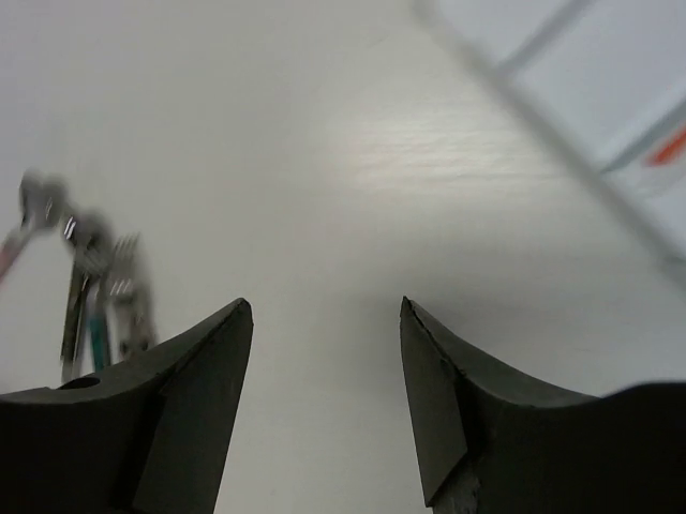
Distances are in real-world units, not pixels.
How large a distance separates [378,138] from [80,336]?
32.0cm

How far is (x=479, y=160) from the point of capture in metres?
0.271

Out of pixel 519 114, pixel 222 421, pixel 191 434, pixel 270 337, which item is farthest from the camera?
pixel 270 337

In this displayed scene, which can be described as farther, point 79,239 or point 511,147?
point 79,239

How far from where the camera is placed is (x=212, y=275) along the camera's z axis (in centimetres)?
33.8

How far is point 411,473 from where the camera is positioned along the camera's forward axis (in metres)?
0.302

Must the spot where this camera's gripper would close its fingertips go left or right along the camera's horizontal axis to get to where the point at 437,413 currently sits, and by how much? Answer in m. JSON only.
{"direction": "right", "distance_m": 0.028}

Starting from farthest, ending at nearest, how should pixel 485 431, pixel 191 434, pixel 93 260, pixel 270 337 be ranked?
1. pixel 93 260
2. pixel 270 337
3. pixel 191 434
4. pixel 485 431

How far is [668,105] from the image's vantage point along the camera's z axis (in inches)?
9.31

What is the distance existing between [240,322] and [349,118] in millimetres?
201

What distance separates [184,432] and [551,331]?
25.2 centimetres

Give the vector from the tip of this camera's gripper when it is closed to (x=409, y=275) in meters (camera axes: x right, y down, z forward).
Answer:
(0.053, -0.008, 0.145)

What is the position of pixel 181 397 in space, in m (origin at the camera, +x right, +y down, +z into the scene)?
(-0.033, 0.027, 0.085)

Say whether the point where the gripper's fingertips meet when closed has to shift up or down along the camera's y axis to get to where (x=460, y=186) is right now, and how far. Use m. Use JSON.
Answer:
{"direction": "up", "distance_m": 0.067}

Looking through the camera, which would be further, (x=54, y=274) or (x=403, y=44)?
(x=54, y=274)

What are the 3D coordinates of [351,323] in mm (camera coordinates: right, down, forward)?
(6, 45, 311)

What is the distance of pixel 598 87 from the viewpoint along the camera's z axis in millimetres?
245

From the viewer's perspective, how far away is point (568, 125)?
0.252 m

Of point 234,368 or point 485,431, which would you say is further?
point 234,368

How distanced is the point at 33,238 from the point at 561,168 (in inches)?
17.40

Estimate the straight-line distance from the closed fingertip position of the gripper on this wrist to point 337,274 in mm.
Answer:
160

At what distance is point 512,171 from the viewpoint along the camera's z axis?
266 mm

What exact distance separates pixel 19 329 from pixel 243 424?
0.251m

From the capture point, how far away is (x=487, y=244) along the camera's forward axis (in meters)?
0.277

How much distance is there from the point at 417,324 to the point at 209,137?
0.264 m

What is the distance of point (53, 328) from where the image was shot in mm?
394

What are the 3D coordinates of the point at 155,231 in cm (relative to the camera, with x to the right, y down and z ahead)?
(-15.6, -2.6, 34.8)
